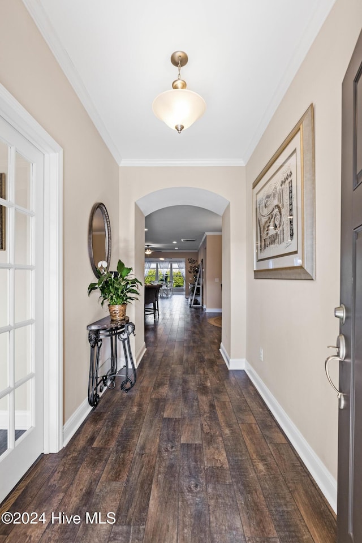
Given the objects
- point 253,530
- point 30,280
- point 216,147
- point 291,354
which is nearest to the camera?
point 253,530

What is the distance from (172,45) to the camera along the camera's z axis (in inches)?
65.4

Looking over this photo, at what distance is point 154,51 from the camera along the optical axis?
170cm

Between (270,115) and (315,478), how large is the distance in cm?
271

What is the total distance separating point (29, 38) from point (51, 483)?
8.17 ft

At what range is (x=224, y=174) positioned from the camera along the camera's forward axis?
332cm

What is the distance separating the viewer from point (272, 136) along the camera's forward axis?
2.28 m

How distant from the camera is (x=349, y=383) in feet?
2.88

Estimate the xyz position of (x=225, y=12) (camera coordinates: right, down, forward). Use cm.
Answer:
(25, -147, 145)

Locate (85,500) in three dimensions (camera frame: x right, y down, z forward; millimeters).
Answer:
(-507, 1210, 1354)

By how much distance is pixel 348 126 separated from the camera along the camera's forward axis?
90 centimetres

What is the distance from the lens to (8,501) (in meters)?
1.33

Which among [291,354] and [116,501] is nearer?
[116,501]

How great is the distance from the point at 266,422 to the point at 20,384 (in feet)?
5.93

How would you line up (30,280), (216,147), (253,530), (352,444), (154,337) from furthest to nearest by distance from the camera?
(154,337), (216,147), (30,280), (253,530), (352,444)

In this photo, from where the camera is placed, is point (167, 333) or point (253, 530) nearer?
point (253, 530)

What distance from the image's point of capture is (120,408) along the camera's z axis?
2311mm

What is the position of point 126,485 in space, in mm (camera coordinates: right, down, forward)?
(-306, 1211, 1451)

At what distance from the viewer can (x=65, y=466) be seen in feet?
5.21

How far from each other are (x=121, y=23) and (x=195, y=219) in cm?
540

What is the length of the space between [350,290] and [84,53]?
2.16 meters

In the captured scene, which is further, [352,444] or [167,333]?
[167,333]

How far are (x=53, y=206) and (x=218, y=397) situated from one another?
2207mm
